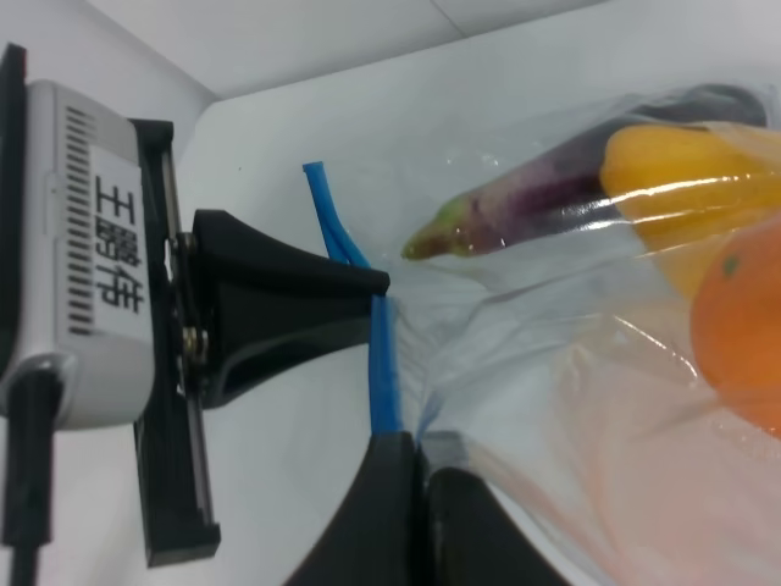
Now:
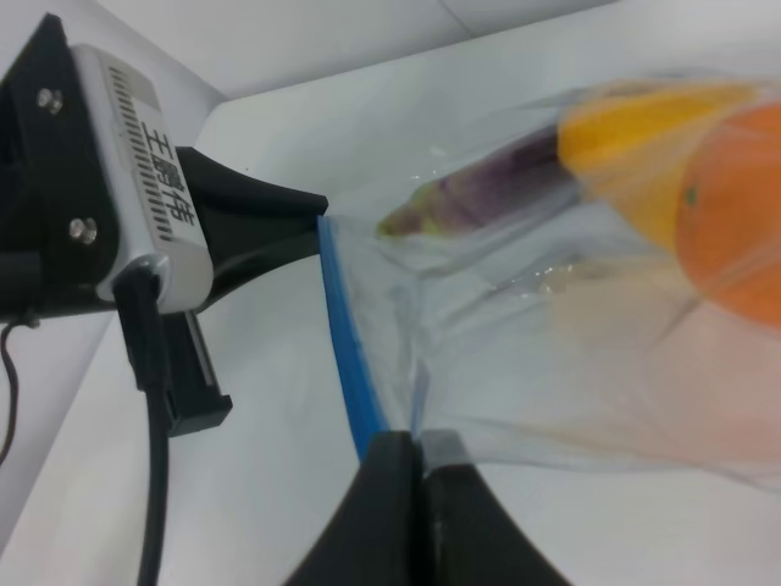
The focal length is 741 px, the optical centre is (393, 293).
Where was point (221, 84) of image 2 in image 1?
[213, 84]
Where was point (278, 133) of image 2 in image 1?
[271, 133]
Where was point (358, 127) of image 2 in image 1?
[351, 127]
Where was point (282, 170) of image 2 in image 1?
[275, 170]
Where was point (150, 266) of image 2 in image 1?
moved
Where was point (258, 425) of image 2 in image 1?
[251, 426]
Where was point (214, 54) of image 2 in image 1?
[206, 53]
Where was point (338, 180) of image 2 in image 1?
[331, 179]
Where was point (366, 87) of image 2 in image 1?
[359, 86]
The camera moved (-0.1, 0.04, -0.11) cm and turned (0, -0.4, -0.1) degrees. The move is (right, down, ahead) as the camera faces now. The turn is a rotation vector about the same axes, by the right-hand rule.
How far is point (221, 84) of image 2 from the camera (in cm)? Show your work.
Match in image 1: (213, 84)
Lens distortion: small
With the camera's turn undone = (213, 84) rotated by (0, 0.4, 0.1) degrees = (219, 84)
Disparity in x = 219 − 221 = -2 px, too small to triangulate
Depth by eye ≈ 70.9 cm
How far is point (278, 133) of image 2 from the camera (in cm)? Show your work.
Match in image 1: (271, 133)
Lens distortion: small
With the camera's turn undone = (271, 133) rotated by (0, 0.4, 0.1) degrees = (277, 133)
Disparity in x = 277 − 278 = -1 px, too small to triangulate
Depth by eye ≈ 64.5 cm
